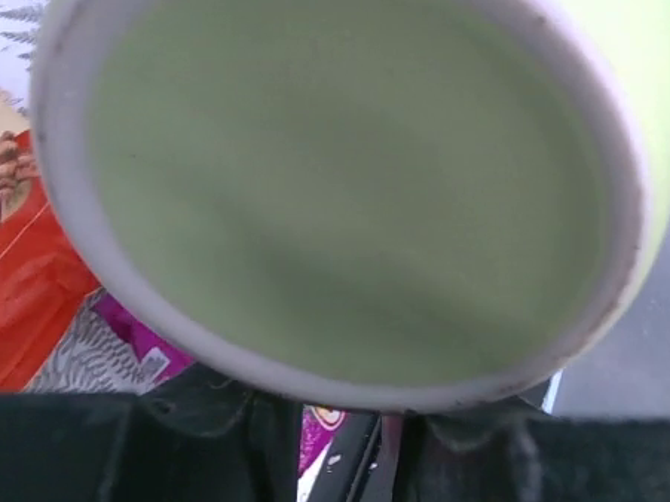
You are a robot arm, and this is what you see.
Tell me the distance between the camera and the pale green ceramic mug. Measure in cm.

6.7cm

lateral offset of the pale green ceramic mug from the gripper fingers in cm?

right by 0.4cm

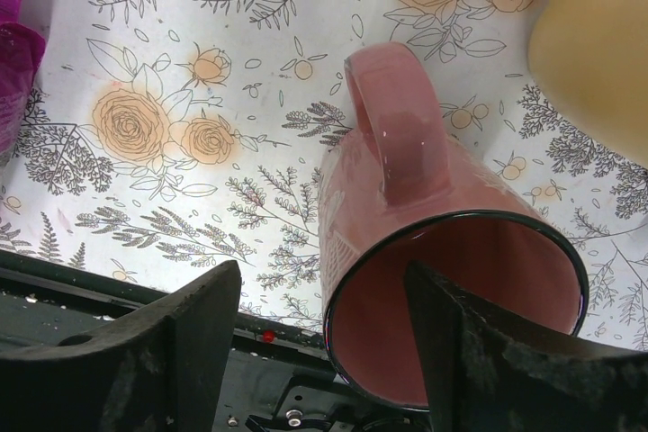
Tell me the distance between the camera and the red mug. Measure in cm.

10.4cm

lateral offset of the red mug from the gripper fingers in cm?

right by 2.6cm

